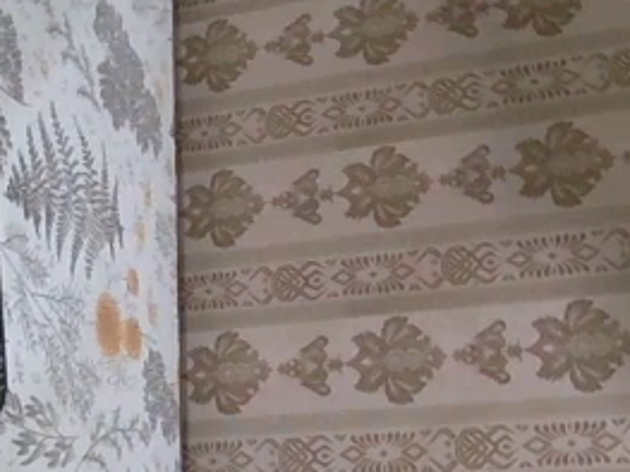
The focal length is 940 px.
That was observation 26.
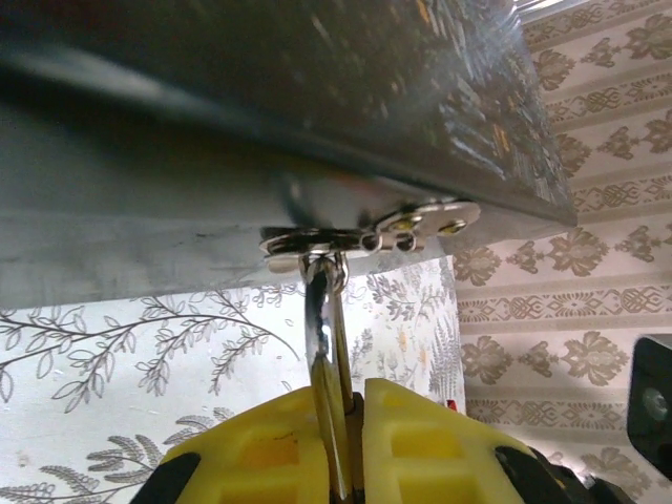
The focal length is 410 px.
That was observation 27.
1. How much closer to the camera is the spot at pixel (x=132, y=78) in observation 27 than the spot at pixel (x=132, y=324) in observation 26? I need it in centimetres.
58.3 cm
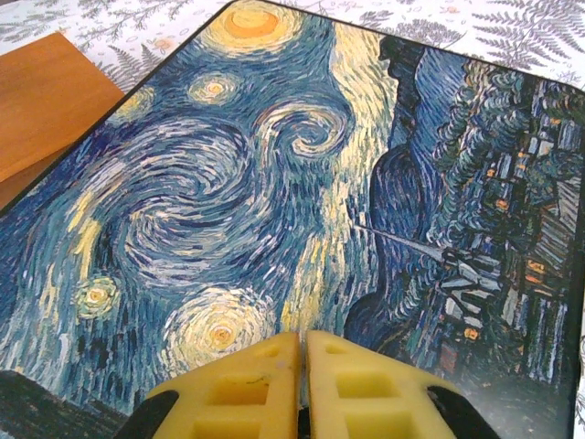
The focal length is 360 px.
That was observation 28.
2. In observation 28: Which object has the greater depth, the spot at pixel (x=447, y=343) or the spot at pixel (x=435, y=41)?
The spot at pixel (x=435, y=41)
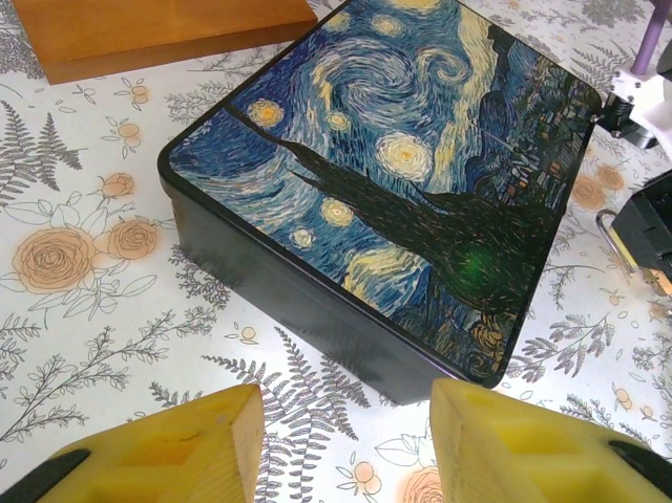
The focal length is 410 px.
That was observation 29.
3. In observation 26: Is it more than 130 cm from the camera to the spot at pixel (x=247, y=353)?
No
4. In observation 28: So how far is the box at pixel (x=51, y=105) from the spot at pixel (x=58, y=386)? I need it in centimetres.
21.9 cm
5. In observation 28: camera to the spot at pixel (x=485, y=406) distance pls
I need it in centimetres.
8.9 cm
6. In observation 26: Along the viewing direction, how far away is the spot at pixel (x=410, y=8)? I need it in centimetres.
81.7 cm
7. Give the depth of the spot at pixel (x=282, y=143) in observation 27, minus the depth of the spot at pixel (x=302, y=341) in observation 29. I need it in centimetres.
-19.9 cm
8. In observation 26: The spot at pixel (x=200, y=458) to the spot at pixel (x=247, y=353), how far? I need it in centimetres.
9.4 cm
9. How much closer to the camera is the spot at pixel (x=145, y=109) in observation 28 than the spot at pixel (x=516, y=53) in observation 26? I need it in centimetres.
64.5 cm
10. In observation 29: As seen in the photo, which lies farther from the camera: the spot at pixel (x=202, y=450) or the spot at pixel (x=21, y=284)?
The spot at pixel (x=21, y=284)
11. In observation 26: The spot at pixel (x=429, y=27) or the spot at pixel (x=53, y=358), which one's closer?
The spot at pixel (x=53, y=358)
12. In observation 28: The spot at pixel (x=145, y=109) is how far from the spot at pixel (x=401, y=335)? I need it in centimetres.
12.5 cm
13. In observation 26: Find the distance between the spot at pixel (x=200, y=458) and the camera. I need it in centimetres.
73.5 cm
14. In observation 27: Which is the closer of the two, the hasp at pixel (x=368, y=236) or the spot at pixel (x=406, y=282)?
The hasp at pixel (x=368, y=236)
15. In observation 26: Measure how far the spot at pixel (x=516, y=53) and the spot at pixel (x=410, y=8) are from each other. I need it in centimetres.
9.6 cm
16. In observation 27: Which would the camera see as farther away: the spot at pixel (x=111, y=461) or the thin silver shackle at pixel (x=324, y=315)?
The spot at pixel (x=111, y=461)
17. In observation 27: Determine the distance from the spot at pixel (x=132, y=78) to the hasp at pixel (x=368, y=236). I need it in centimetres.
5.2 cm
